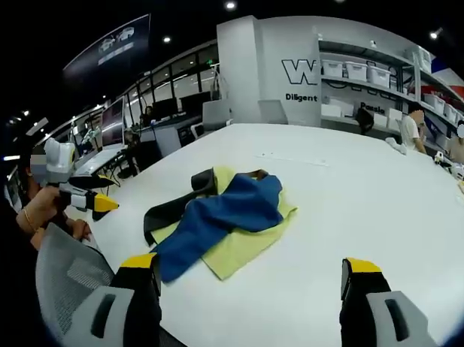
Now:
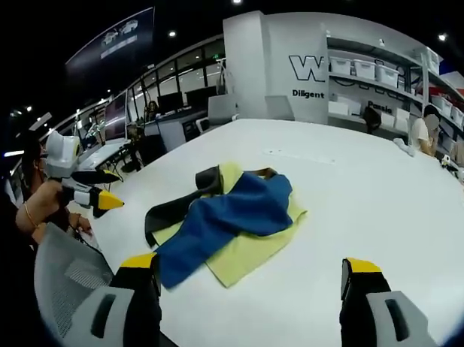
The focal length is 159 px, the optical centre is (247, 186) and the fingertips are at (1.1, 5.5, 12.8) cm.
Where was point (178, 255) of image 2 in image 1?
[176, 252]
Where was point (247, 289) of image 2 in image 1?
[242, 283]
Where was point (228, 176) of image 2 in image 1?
[222, 178]
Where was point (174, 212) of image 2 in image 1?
[172, 212]
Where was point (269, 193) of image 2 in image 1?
[260, 192]
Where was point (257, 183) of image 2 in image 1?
[249, 184]
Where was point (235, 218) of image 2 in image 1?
[229, 216]
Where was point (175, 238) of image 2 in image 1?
[173, 236]
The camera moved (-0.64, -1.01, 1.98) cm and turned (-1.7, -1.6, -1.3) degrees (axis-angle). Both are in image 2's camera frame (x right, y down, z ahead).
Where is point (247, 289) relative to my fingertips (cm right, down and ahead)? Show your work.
Same point in image 1: (242, 283)
Lens distortion: too large to triangulate
Depth: about 19.2 cm
Right of the camera: about 0.1 cm
Down from the camera: about 14.6 cm
Offset = (right, down, depth) - fingertips = (0.1, 14.6, 19.2) - (1.1, 5.5, 12.8) = (-1.0, 9.1, 6.4) cm
Is that point where the fingertips would close? no
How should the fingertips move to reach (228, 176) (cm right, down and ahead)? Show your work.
Same point in image 1: (222, 178)
Lens distortion: small
Without the rotation = (222, 178) rotated by (1.7, 1.6, 1.3) degrees = (227, 173)
Parallax in y = 173 - 176 = -3 px, too small to triangulate
Depth: about 35.1 cm
Right of the camera = (x - centre x) * depth / focal length = (228 - 247) * 35.1 / 159 = -4.2 cm
Down from the camera = (y - centre y) * depth / focal length = (176 - 186) * 35.1 / 159 = -2.2 cm
Offset = (right, down, depth) - fingertips = (-4.2, -2.2, 35.1) - (1.1, 5.5, 12.8) = (-5.3, -7.7, 22.3) cm
Is that point where the fingertips would close? no
